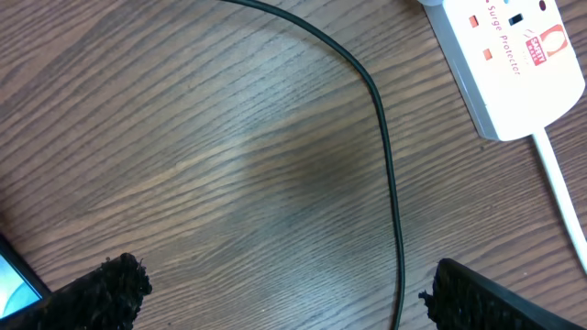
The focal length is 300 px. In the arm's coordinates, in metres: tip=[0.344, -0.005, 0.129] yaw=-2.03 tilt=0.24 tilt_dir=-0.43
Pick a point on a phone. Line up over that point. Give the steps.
Phone: at (23, 288)
Going straight down, the gripper lands at: (293, 176)
Offset right in the image ≈ -0.224 m
Offset up in the image ≈ -0.099 m
Image right, in the arm's axes = (cos(yaw), sin(yaw)) = (cos(-2.03), sin(-2.03)) = (-0.443, -0.896)
Image up, in the arm's axes = (-sin(yaw), cos(yaw)) = (0.896, -0.443)
Move = offset right * image right + offset up * image up = -0.224 * (-0.443, -0.896) + (-0.099) * (0.896, -0.443) = (0.011, 0.245) m
Target = tip + move = (0.344, -0.005) + (0.011, 0.245) = (0.355, 0.240) m
Length of the move = sqrt(0.011^2 + 0.245^2) = 0.245 m
Lined up already (within 0.02 m)? 0.245 >= 0.02, so no
